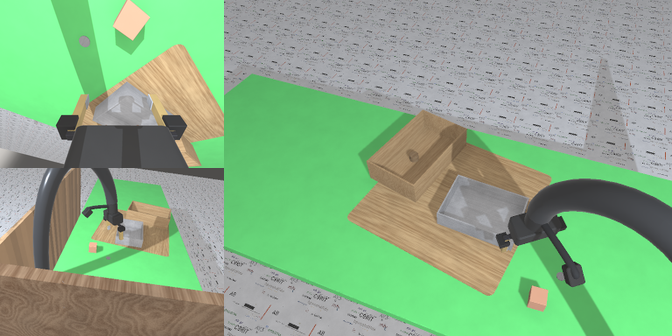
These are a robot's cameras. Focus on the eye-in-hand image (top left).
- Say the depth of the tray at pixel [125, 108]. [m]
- Somewhere near 0.330 meters.
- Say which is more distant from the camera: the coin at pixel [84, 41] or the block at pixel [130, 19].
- The coin is further away.
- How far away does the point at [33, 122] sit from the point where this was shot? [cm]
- Depth: 184.3 centimeters.
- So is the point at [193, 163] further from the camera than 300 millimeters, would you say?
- yes
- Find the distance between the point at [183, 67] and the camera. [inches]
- 8.9 inches or so.
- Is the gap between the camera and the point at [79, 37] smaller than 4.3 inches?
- no
